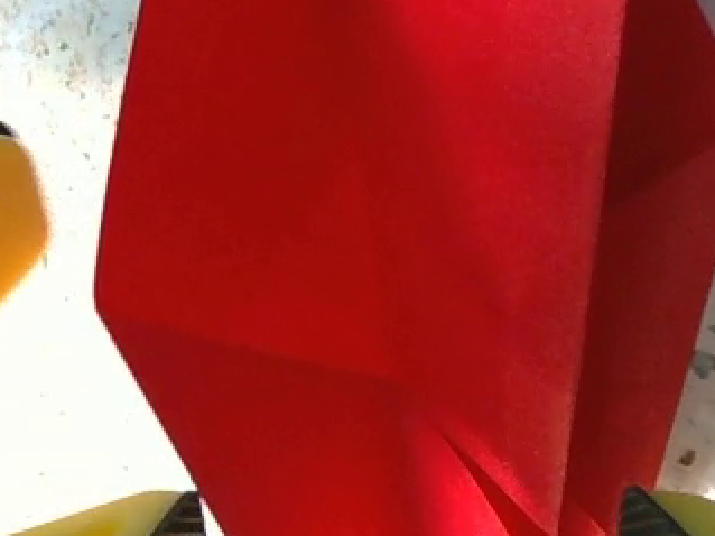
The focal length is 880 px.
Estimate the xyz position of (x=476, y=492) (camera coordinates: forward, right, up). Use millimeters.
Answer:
(110, 15, -28)

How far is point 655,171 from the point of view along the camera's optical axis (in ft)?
0.317

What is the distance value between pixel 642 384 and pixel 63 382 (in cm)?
15.9

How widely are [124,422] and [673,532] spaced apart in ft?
0.484

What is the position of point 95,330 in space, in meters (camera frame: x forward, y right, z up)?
(0.206, -0.060, -0.014)

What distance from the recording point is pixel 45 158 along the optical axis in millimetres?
215

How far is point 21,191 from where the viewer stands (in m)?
0.106

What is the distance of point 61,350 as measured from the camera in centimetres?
22.0

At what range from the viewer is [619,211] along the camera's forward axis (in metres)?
0.099

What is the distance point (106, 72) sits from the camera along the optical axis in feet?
0.621

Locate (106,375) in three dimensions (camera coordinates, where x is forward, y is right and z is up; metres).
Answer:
(0.205, -0.057, -0.024)

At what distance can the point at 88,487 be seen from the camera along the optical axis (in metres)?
0.218

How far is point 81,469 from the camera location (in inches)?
8.66

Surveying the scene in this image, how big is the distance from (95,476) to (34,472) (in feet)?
0.115

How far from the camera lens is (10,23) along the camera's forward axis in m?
0.221

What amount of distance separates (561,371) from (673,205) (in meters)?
0.022
